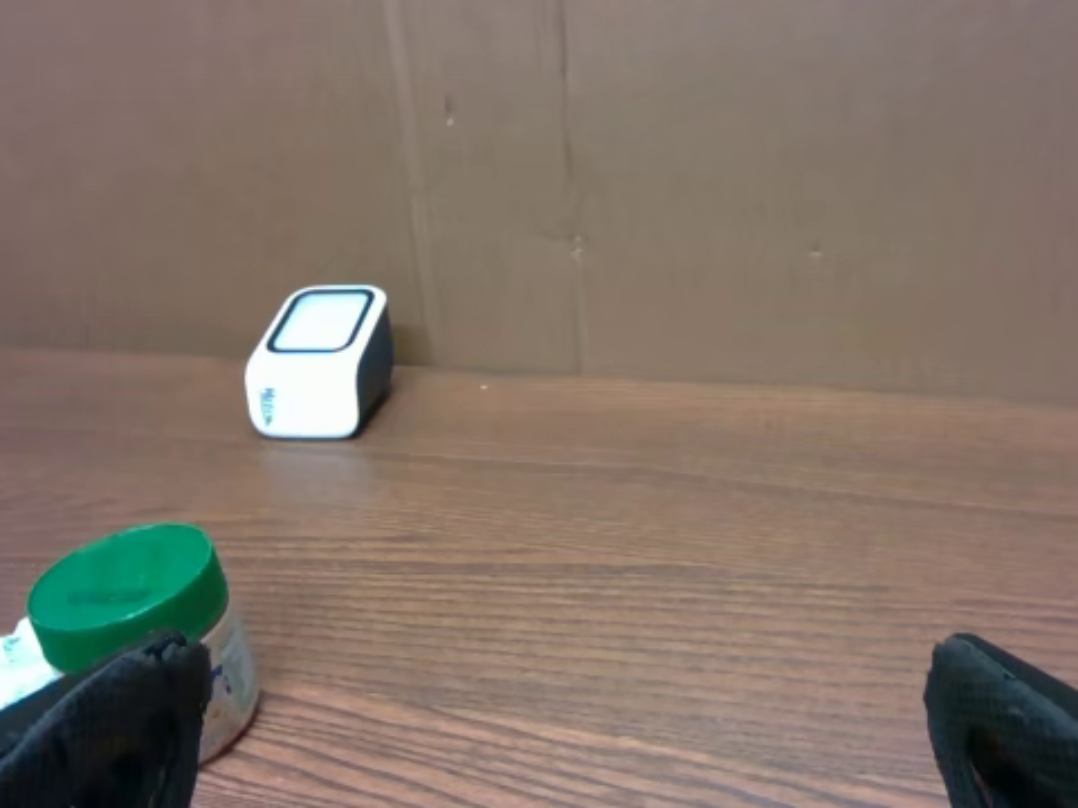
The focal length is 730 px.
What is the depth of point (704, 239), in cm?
58.4
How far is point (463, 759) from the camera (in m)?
0.299
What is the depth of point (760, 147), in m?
0.545
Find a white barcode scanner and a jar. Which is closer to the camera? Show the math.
White barcode scanner: at (322, 362), depth ~ 54.9 cm
Jar: at (135, 584), depth ~ 27.9 cm
Depths: 27.9 < 54.9
Answer: jar
